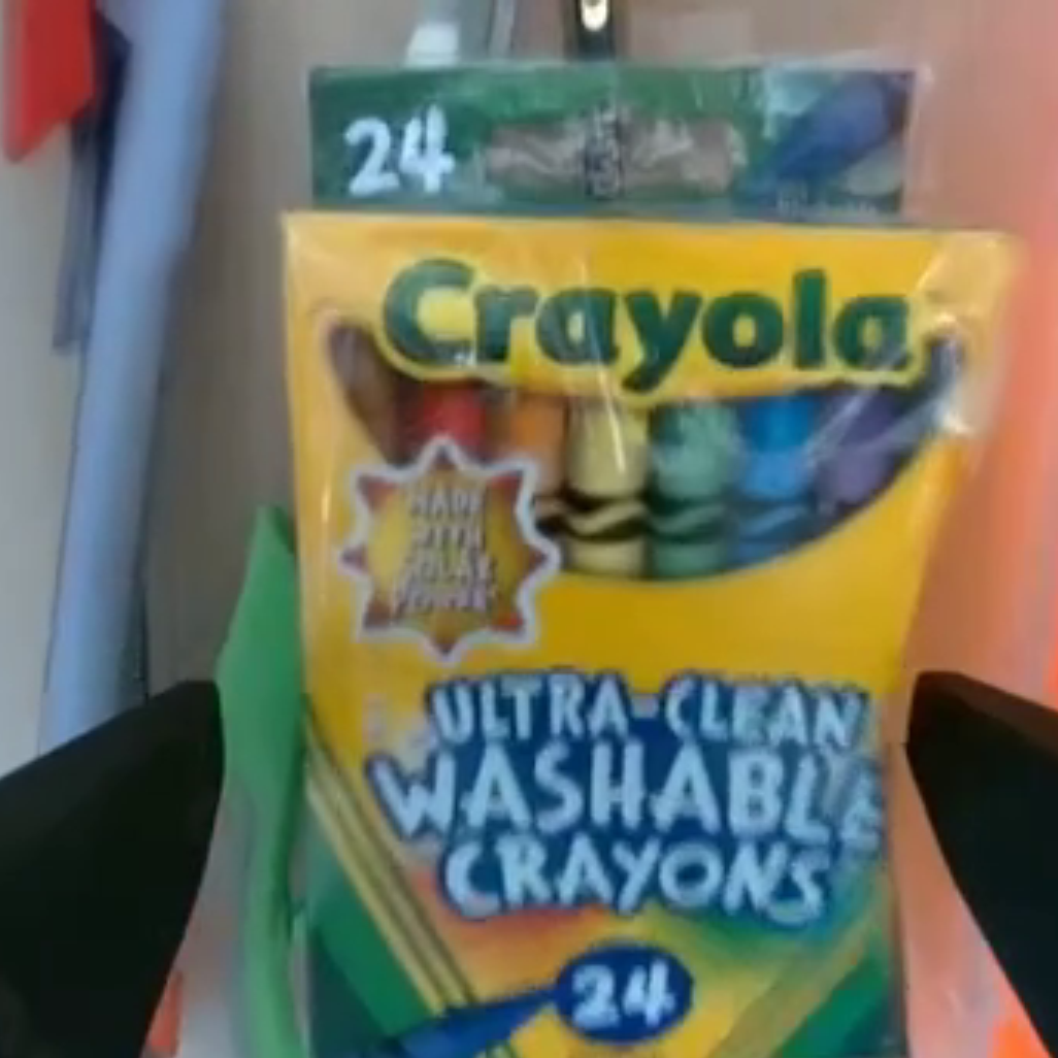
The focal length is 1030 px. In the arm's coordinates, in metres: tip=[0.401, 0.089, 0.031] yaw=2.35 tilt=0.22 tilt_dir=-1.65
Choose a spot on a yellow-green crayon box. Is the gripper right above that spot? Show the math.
Yellow-green crayon box: pixel (626, 620)
Spot straight below the gripper: (580, 734)
Gap right in the image: about 0.004 m
Gap up in the image: about 0.014 m
Image right, in the arm's axes = (cos(yaw), sin(yaw)) = (cos(2.35), sin(2.35)) = (-0.703, 0.711)
Image up, in the arm's axes = (-sin(yaw), cos(yaw)) = (-0.711, -0.703)
Move = gap right * image right + gap up * image up = 0.004 * (-0.703, 0.711) + 0.014 * (-0.711, -0.703) = (-0.013, -0.007) m
New position = tip + move = (0.401, 0.089) + (-0.013, -0.007) = (0.388, 0.082) m
Length of the move = sqrt((-0.013)^2 + (-0.007)^2) = 0.015 m
Lined up (within 0.02 m)? 0.015 < 0.02, so yes
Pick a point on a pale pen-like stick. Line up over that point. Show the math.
Pale pen-like stick: pixel (116, 310)
Spot straight below the gripper: (580, 734)
Gap right in the image: about -0.060 m
Gap up in the image: about 0.046 m
Image right, in the arm's axes = (cos(yaw), sin(yaw)) = (cos(2.35), sin(2.35)) = (-0.703, 0.711)
Image up, in the arm's axes = (-sin(yaw), cos(yaw)) = (-0.711, -0.703)
Move = gap right * image right + gap up * image up = -0.060 * (-0.703, 0.711) + 0.046 * (-0.711, -0.703) = (0.009, -0.075) m
New position = tip + move = (0.401, 0.089) + (0.009, -0.075) = (0.410, 0.014) m
Length of the move = sqrt(0.009^2 + (-0.075)^2) = 0.076 m
Lined up before the move (within 0.02 m)? 0.076 >= 0.02, so no
